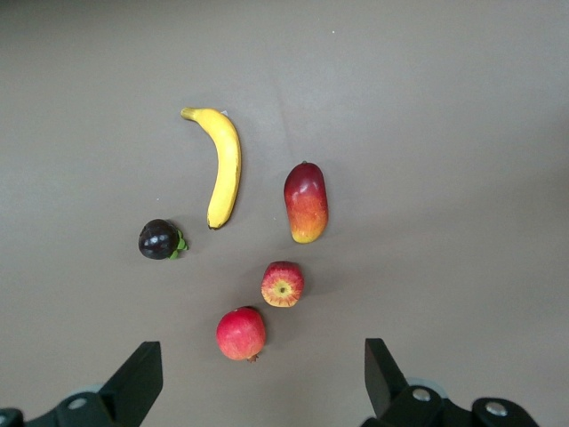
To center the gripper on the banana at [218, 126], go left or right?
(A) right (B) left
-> (B)
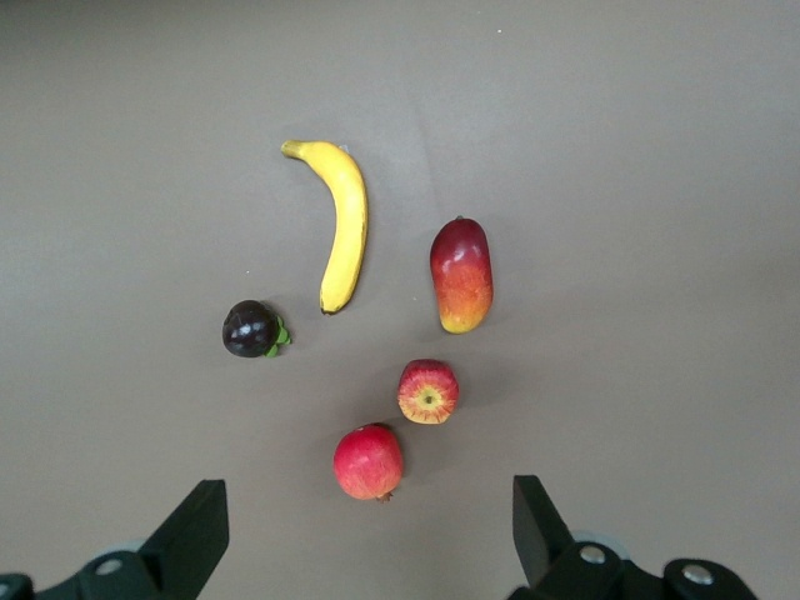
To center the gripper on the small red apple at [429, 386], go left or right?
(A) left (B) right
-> (B)
